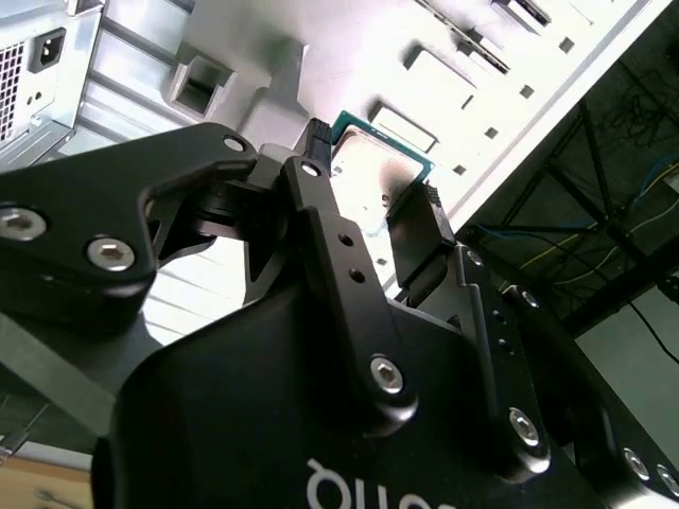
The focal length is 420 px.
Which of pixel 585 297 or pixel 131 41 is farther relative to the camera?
pixel 585 297

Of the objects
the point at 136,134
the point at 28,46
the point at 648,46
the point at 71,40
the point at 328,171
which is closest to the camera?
the point at 328,171

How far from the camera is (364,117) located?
1.077 feet

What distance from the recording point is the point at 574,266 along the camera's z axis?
153.0 cm

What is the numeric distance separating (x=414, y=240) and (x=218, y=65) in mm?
231

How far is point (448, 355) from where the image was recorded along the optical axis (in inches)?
3.57

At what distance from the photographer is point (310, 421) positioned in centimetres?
6.3

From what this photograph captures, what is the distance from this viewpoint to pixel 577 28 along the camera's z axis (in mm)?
303

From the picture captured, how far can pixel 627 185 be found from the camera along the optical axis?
135.6 cm

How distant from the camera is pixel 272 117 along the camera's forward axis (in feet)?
0.607

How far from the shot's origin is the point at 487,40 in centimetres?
27.7

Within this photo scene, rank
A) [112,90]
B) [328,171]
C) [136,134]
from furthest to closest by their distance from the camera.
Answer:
[136,134]
[112,90]
[328,171]

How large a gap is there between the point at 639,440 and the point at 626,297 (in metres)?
1.273

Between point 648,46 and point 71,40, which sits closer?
point 71,40

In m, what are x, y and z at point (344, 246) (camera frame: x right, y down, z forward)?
(0.001, -0.001, 0.090)

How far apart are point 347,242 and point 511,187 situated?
135.9 cm

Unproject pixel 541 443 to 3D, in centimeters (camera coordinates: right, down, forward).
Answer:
(3.6, 3.4, 7.3)

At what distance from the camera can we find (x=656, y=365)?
119.4 cm

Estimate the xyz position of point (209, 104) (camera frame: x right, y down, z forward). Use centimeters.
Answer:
(-8.5, -9.9, 27.9)

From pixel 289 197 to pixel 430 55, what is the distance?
241mm

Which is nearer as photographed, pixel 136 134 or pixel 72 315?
pixel 72 315

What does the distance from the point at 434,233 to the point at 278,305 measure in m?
0.073

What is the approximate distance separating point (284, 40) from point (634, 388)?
4.728 feet
